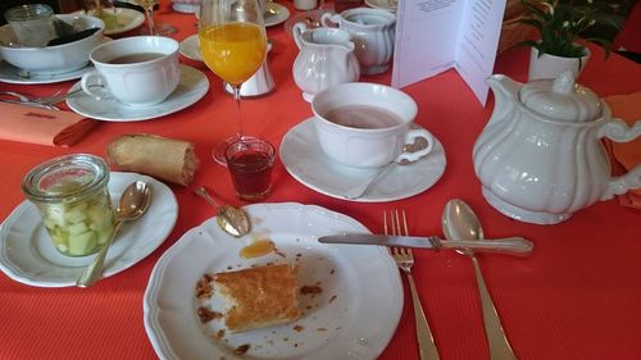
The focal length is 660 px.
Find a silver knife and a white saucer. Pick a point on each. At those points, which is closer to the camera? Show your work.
Silver knife: at (433, 244), depth ≈ 56.6 cm
White saucer: at (346, 177), depth ≈ 65.4 cm
Compare the depths: 56.6 < 65.4
Closer to the camera: silver knife
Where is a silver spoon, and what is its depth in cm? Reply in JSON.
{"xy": [123, 214], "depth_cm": 58.7}
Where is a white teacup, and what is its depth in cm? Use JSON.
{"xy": [367, 124], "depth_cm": 67.6}
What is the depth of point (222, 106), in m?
0.797
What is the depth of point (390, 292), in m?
0.519
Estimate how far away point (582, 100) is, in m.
0.552
